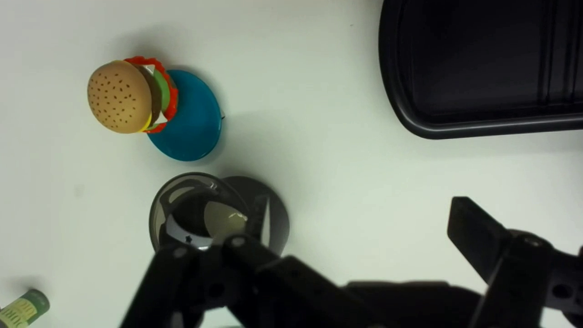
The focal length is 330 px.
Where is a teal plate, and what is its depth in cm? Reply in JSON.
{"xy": [191, 120], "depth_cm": 35.9}
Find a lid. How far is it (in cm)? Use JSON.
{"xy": [182, 201], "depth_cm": 29.8}
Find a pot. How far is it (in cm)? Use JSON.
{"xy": [277, 218], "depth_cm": 36.0}
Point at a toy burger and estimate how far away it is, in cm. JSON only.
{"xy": [120, 98], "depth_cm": 29.7}
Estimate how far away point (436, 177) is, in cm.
32.1
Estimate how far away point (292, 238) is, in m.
0.379
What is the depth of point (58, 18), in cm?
36.7
